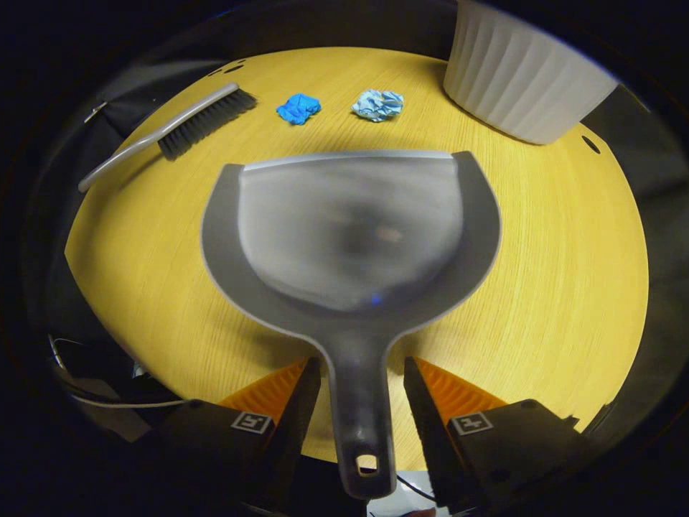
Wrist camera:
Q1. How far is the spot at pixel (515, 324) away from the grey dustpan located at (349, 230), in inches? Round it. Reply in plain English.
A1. The actual distance between the spot at pixel (515, 324) and the grey dustpan located at (349, 230) is close to 6 in.

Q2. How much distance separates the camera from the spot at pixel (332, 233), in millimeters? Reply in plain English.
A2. From where the picture was taken, the spot at pixel (332, 233) is about 170 mm away.

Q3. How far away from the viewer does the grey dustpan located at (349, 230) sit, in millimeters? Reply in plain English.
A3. The z-distance from the camera to the grey dustpan located at (349, 230) is 170 mm.

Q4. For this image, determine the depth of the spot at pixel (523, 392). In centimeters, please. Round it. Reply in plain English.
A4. The distance between the lens and the spot at pixel (523, 392) is 13 cm.

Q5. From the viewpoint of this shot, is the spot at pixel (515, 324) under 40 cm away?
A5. yes

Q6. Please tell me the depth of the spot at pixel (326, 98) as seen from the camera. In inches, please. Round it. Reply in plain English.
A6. Seen from the camera, the spot at pixel (326, 98) lies at a depth of 9 in.

